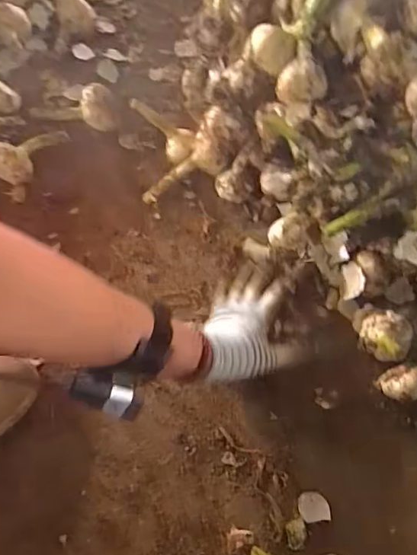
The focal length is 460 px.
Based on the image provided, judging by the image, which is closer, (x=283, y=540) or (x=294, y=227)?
(x=283, y=540)

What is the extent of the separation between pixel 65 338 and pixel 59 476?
8.61 inches

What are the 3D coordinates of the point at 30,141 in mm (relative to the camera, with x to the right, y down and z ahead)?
(-234, -173, 702)

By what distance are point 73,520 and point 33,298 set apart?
0.883ft

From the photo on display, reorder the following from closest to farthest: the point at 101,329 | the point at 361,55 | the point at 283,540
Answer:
the point at 101,329
the point at 283,540
the point at 361,55

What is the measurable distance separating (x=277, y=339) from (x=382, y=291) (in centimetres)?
14.7

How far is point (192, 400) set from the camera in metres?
0.504

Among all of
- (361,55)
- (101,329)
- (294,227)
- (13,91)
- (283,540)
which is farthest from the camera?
(13,91)

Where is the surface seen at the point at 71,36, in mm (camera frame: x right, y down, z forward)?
(-197, -350, 800)

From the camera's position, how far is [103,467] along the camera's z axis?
0.481 metres

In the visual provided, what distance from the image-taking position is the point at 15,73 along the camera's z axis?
0.777m

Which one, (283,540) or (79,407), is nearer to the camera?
(283,540)

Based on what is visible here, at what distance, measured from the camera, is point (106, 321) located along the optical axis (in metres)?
0.363

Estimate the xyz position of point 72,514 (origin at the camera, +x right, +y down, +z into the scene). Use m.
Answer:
(-0.138, 0.244, 0.462)

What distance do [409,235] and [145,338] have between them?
0.298m

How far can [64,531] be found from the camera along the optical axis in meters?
0.454

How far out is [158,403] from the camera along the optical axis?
505 mm

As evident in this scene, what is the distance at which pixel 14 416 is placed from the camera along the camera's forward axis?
1.634 feet

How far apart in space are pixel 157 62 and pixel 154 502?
2.094 ft

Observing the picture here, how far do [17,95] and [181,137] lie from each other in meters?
0.250

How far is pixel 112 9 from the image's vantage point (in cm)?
86.1

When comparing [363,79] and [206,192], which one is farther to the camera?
[206,192]

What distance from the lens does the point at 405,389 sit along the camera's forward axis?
1.501 feet
